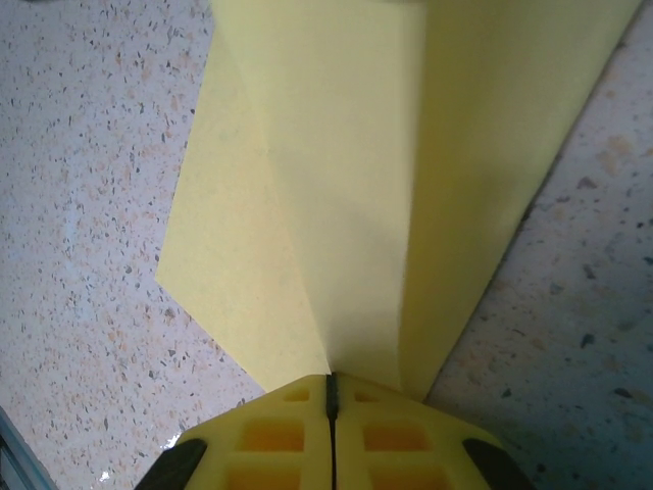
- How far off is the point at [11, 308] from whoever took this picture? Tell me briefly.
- Roughly 9.3 in from the viewpoint.
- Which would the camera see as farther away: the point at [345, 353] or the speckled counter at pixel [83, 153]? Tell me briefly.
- Farther: the speckled counter at pixel [83, 153]
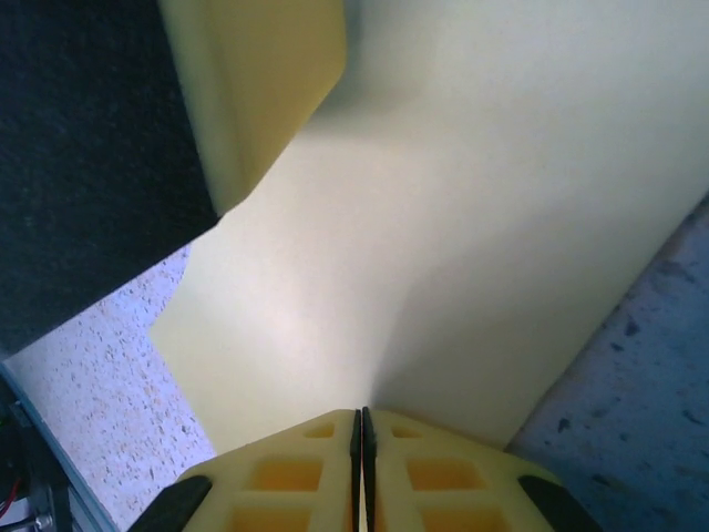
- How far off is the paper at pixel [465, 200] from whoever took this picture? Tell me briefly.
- Roughly 2.9 in from the viewpoint.
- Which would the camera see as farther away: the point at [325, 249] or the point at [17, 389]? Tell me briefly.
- Farther: the point at [17, 389]
